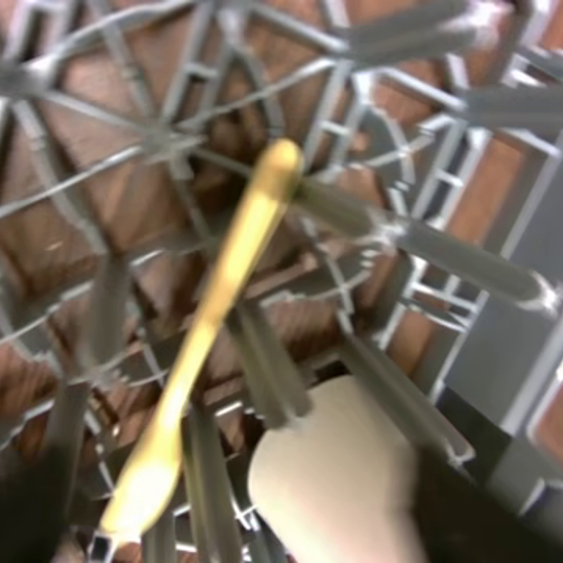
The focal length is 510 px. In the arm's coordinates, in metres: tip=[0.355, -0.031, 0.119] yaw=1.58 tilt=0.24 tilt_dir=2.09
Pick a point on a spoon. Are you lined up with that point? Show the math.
Spoon: pixel (205, 335)
Where the gripper would land: (178, 275)
Error right in the picture ~ 0.007 m
Error up in the picture ~ -0.014 m
Picture right, in the arm's axes = (cos(yaw), sin(yaw)) = (cos(1.58), sin(1.58)) = (-0.009, 1.000)
Picture up, in the arm's axes = (-sin(yaw), cos(yaw)) = (-1.000, -0.009)
Move = error right * picture right + error up * picture up = 0.007 * (-0.009, 1.000) + (-0.014) * (-1.000, -0.009) = (0.014, 0.007) m
Goal = tip + move = (0.355, -0.031) + (0.014, 0.007) = (0.369, -0.024) m
Length of the move = sqrt(0.014**2 + 0.007**2) = 0.016 m
Lined up (within 0.02 m)? 0.016 < 0.02, so yes
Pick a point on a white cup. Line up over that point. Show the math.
White cup: pixel (330, 471)
Where the gripper would land: (178, 275)
Error right in the picture ~ 0.045 m
Error up in the picture ~ -0.053 m
Picture right, in the arm's axes = (cos(yaw), sin(yaw)) = (cos(1.58), sin(1.58)) = (-0.009, 1.000)
Picture up, in the arm's axes = (-sin(yaw), cos(yaw)) = (-1.000, -0.009)
Move = error right * picture right + error up * picture up = 0.045 * (-0.009, 1.000) + (-0.053) * (-1.000, -0.009) = (0.053, 0.045) m
Goal = tip + move = (0.355, -0.031) + (0.053, 0.045) = (0.408, 0.014) m
Length of the move = sqrt(0.053**2 + 0.045**2) = 0.070 m
Lined up already (within 0.02 m)? 0.070 >= 0.02, so no
